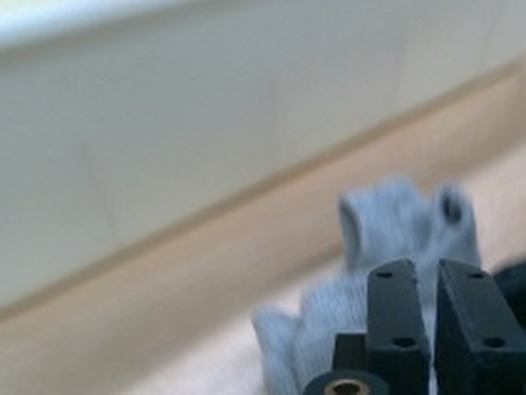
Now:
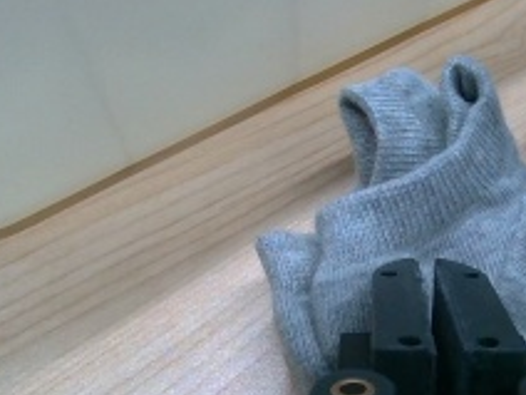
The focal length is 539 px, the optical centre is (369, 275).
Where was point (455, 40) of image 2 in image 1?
[416, 143]
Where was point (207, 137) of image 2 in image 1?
[192, 227]
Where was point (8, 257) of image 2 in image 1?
[8, 335]
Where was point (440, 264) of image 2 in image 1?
moved
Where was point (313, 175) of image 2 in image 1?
[287, 265]
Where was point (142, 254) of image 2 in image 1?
[131, 335]
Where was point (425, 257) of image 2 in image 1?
hidden
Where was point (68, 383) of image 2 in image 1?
out of view
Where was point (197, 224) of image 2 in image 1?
[181, 309]
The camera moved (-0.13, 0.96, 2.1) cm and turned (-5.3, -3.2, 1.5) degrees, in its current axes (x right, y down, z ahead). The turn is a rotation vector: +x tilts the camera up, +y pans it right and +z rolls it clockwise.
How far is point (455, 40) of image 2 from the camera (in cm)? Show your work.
In image 1: (416, 143)
Lens distortion: small
Without the rotation = (416, 143) rotated by (5.3, 3.2, -1.5) degrees = (444, 86)
Disparity in y = 86 - 40 = 46 px
Pixels from centre = 86 - 275 = -189 px
Depth = (focal length * move down - pixels from centre * move ahead) / disparity = (539 * 0.96 - (-189) * 2.1) / 46 = (517.44 - (-396.9)) / 46 = 914.34 / 46 = 19.9 cm
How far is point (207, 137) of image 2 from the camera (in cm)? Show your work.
In image 1: (192, 227)
Lens distortion: small
Without the rotation = (192, 227) rotated by (5.3, 3.2, -1.5) degrees = (221, 182)
Disparity in y = 182 - 137 = 45 px
Pixels from centre = 182 - 275 = -93 px
Depth = (focal length * move down - pixels from centre * move ahead) / disparity = (539 * 0.96 - (-93) * 2.1) / 45 = (517.44 - (-195.3)) / 45 = 712.74 / 45 = 15.8 cm
